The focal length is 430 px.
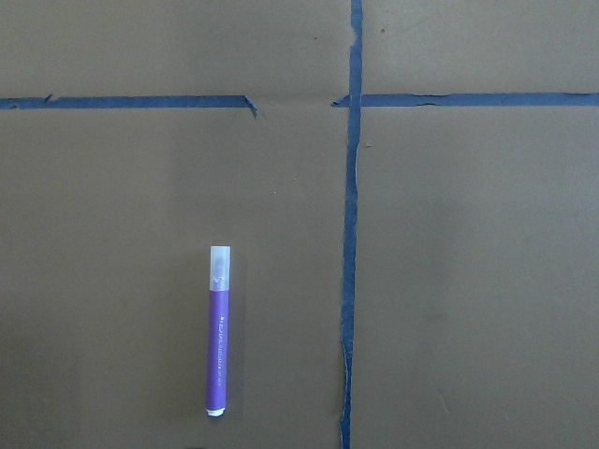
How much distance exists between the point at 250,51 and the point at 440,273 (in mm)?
238

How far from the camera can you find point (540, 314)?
0.329 meters

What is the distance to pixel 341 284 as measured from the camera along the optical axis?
1.132ft

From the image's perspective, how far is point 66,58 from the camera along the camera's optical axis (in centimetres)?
37.9

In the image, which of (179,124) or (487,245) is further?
(179,124)

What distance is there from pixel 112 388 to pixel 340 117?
11.53 inches

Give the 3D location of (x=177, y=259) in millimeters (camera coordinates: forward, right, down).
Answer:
(360, -103, 30)

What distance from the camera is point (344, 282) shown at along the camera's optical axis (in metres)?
0.345

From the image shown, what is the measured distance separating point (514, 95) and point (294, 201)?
0.192 meters

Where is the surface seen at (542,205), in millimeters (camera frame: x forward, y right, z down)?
(332, 186, -14)

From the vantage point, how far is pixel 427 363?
33.5 centimetres

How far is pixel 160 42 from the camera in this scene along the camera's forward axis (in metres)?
0.371

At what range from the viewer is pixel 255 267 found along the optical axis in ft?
1.158

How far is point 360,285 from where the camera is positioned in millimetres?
344

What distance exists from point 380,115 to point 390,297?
0.146 m

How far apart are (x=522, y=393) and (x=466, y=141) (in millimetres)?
197

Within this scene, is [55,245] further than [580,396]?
Yes

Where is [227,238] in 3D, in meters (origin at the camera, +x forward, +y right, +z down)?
(0.356, -0.060, 0.013)

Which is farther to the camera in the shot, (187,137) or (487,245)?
(187,137)

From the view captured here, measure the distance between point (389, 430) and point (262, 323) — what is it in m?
0.129

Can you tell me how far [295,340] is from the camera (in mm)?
347
